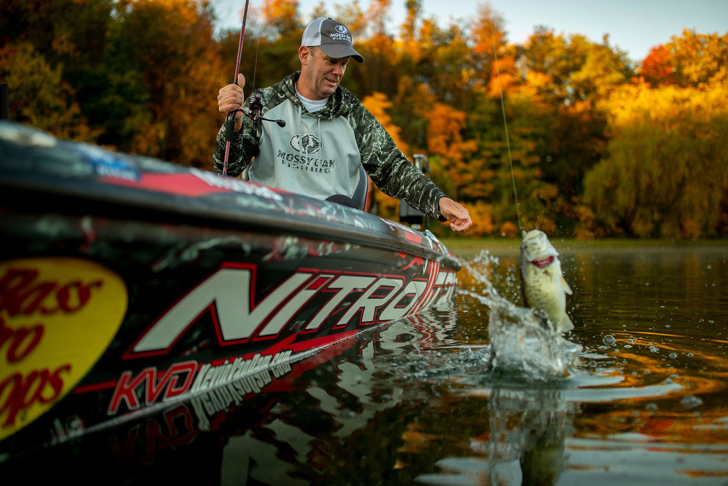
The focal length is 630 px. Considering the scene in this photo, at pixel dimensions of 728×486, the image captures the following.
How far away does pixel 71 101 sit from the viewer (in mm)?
23594

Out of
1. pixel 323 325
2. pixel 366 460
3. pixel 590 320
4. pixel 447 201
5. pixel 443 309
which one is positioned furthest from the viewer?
pixel 443 309

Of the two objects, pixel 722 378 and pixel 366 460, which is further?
pixel 722 378

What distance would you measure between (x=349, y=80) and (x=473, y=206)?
8603mm

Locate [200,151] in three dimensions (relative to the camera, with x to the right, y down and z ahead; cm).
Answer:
(-655, -367, 2503)

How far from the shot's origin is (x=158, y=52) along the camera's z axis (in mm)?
26453

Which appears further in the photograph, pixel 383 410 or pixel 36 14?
pixel 36 14

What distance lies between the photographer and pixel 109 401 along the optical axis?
201 cm

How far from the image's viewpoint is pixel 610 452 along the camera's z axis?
73.2 inches

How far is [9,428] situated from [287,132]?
258 cm

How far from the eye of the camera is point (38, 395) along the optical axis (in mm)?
1802

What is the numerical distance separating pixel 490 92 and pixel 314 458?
32.8 meters

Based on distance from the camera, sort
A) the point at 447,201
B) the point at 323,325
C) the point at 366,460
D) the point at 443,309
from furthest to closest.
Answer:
1. the point at 443,309
2. the point at 447,201
3. the point at 323,325
4. the point at 366,460

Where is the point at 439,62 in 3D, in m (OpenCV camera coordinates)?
(3.99, -9.57, 33.31)

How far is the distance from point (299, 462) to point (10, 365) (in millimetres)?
842

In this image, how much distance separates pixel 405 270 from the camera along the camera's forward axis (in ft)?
13.4

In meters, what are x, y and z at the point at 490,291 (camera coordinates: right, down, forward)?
(0.62, 0.24, 3.08)

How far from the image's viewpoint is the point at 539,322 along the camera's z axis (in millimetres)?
2502

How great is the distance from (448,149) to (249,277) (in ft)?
96.9

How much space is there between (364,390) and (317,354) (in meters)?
0.70

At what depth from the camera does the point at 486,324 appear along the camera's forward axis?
452 cm

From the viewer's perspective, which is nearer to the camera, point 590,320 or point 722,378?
point 722,378

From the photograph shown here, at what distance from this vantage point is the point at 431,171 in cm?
2995
